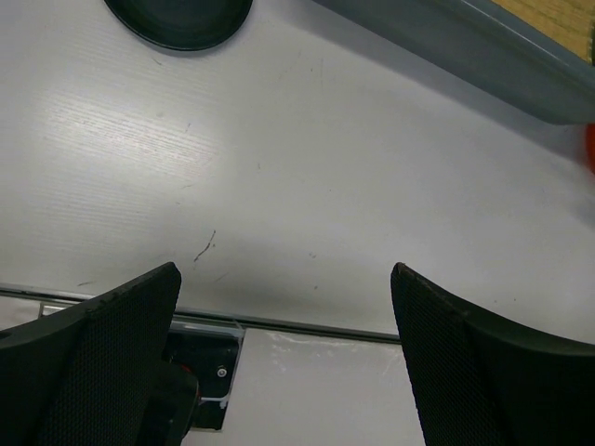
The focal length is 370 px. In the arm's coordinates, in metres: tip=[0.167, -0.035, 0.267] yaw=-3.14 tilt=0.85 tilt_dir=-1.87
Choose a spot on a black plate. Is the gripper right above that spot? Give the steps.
Black plate: at (184, 25)
Going straight down, the gripper lands at: (214, 222)
Offset right in the image ≈ -0.029 m
Offset up in the image ≈ 0.196 m
Image right, in the arm's axes = (cos(yaw), sin(yaw)) = (cos(-3.14), sin(-3.14)) = (-1.000, -0.002)
Image up, in the arm's axes = (-sin(yaw), cos(yaw)) = (0.002, -1.000)
Move = offset right × image right + offset up × image up = -0.029 × (-1.000, -0.002) + 0.196 × (0.002, -1.000) = (0.029, -0.196) m
Goal = tip + move = (0.167, -0.035) + (0.029, -0.196) = (0.196, -0.231) m
Length of the move = √(0.029² + (-0.196)²) = 0.198 m
Lined up (within 0.02 m)? 0.198 ≥ 0.02, so no
